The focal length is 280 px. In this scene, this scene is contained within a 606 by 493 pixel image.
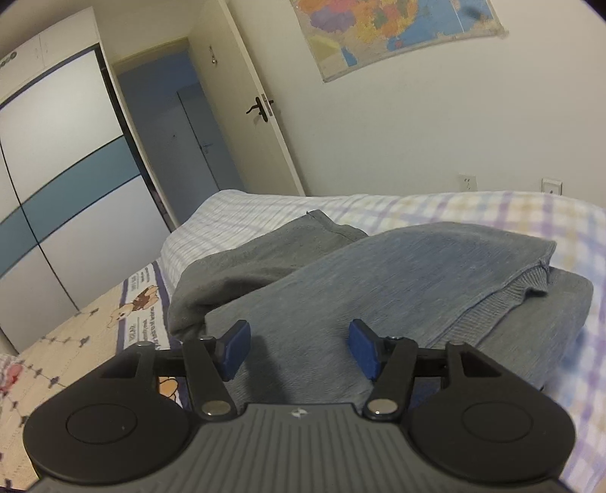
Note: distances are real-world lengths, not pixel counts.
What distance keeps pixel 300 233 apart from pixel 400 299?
198 millimetres

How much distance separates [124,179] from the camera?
147.7 centimetres

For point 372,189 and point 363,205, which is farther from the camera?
point 372,189

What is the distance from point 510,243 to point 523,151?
0.883 meters

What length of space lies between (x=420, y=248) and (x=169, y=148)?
3567mm

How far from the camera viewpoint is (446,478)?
0.035 metres

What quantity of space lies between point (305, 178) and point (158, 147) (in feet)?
7.193

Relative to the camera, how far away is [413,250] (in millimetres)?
198

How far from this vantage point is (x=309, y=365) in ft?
0.420

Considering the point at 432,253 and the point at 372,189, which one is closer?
the point at 432,253

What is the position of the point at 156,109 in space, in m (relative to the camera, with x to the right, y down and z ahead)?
(-1.764, -1.831, 2.818)

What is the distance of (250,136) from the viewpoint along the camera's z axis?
1.966 meters

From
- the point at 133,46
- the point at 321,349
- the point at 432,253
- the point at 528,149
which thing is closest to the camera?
the point at 321,349

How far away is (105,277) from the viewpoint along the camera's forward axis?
1511 millimetres

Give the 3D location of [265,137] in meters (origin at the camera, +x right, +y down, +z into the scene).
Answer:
(-0.229, -0.821, 1.810)

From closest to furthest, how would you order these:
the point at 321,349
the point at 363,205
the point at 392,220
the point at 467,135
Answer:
the point at 321,349
the point at 392,220
the point at 363,205
the point at 467,135

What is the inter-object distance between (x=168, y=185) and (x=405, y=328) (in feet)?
11.548

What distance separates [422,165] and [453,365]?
126.3cm

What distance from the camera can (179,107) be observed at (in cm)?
297.5

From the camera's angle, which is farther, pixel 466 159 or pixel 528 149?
pixel 466 159

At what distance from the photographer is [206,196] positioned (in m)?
3.402

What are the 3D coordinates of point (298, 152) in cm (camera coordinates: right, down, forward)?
(-0.3, -70.9, 182.1)

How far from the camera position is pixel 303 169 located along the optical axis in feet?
6.197
